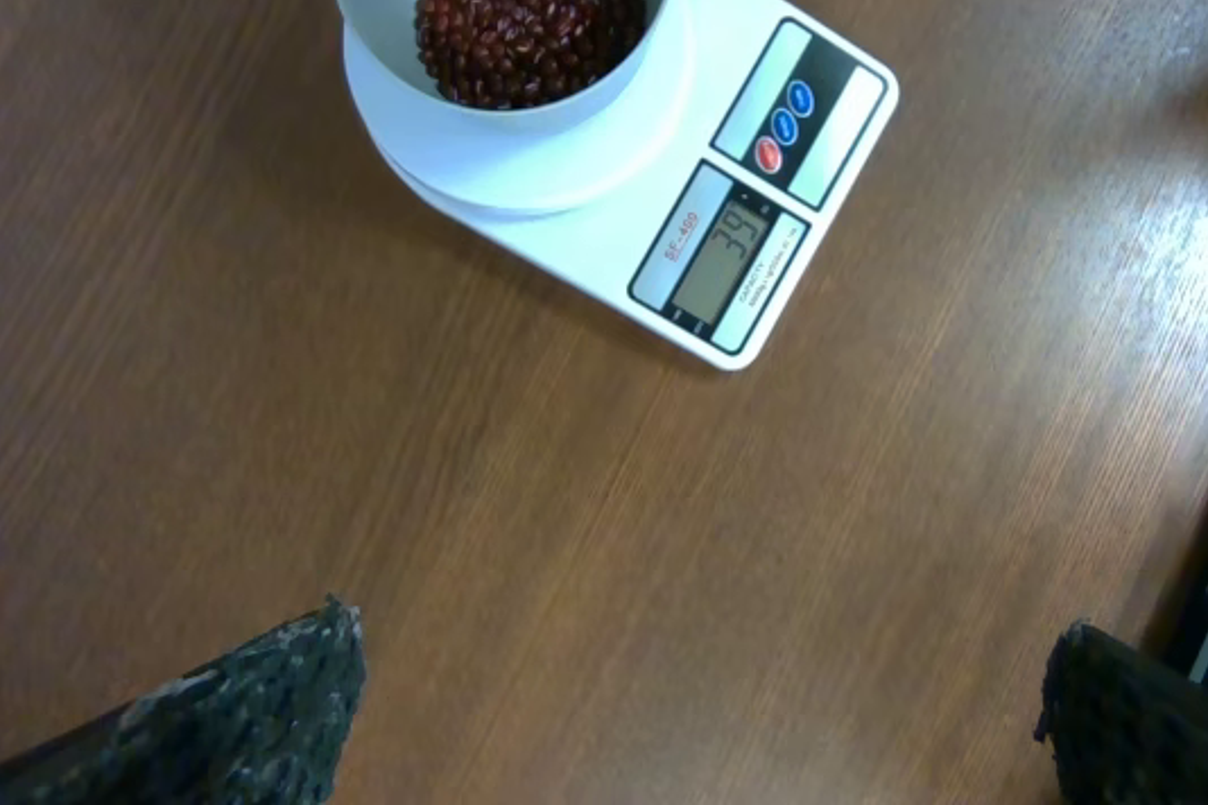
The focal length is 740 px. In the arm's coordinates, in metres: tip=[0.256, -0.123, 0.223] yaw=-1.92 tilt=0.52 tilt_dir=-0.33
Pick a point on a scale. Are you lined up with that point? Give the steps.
Scale: at (772, 182)
Where the gripper would land: (718, 508)
Gap right in the picture ≈ 0.023 m
Gap up in the picture ≈ 0.142 m
Picture right, in the arm's axes = (cos(yaw), sin(yaw)) = (cos(-1.92), sin(-1.92)) = (-0.342, -0.940)
Picture up, in the arm's axes = (-sin(yaw), cos(yaw)) = (0.940, -0.342)
Move = gap right × picture right + gap up × picture up = 0.023 × (-0.342, -0.940) + 0.142 × (0.940, -0.342) = (0.126, -0.070) m
Goal = tip + move = (0.256, -0.123) + (0.126, -0.070) = (0.382, -0.193) m
Distance to move = √(0.126² + (-0.070)²) = 0.144 m
Lined up (within 0.02 m)? 0.144 ≥ 0.02, so no
